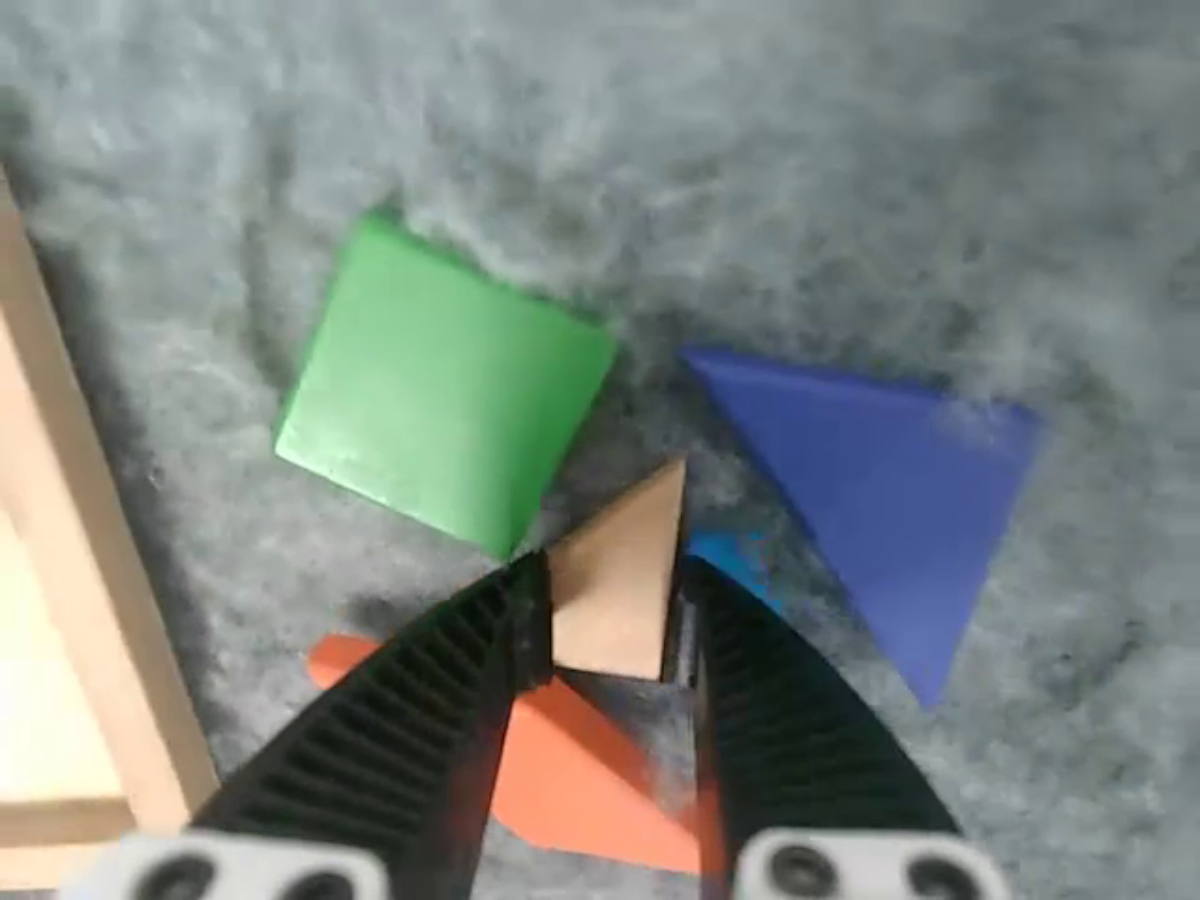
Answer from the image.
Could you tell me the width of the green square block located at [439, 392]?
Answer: approx. 35 millimetres
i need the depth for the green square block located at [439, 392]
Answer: approx. 110 millimetres
